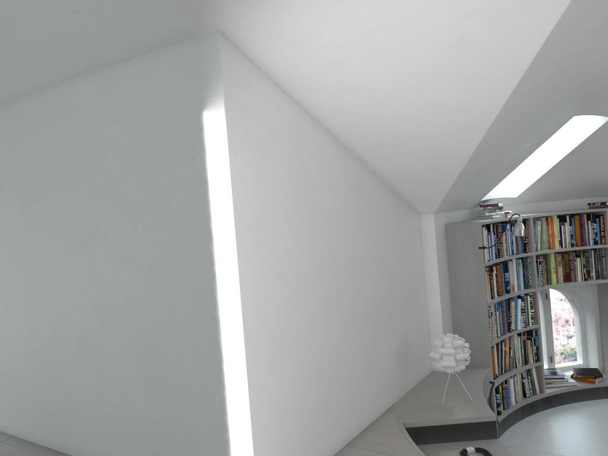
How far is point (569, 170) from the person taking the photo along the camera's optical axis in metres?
5.47

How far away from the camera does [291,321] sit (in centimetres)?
316

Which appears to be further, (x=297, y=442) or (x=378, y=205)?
(x=378, y=205)

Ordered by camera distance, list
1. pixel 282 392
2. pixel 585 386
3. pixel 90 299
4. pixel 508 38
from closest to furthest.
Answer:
pixel 508 38 < pixel 282 392 < pixel 90 299 < pixel 585 386

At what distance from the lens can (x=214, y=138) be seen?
9.30 ft

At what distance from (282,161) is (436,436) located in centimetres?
235

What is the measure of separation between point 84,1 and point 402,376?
3578 mm

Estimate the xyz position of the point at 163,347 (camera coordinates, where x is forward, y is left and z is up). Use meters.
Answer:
(3.16, 0.84, -0.81)

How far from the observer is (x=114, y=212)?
11.0ft

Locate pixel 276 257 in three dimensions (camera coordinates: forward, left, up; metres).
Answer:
(3.08, 0.16, -0.26)

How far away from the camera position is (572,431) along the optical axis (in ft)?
16.4

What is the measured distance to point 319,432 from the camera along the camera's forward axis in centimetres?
334

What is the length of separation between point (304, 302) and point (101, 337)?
4.58 feet

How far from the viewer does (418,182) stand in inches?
168

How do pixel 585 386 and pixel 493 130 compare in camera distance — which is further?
pixel 585 386

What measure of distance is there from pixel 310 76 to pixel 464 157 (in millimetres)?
1346

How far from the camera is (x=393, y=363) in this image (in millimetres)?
4286

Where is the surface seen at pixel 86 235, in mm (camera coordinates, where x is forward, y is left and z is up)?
(3525, 1458, -155)

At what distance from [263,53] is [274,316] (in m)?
1.48

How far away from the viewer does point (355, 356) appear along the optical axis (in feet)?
12.4

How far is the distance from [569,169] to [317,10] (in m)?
4.01

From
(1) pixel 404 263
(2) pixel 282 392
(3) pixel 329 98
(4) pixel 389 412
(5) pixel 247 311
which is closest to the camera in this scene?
(5) pixel 247 311

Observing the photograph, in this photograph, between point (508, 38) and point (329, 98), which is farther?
point (329, 98)
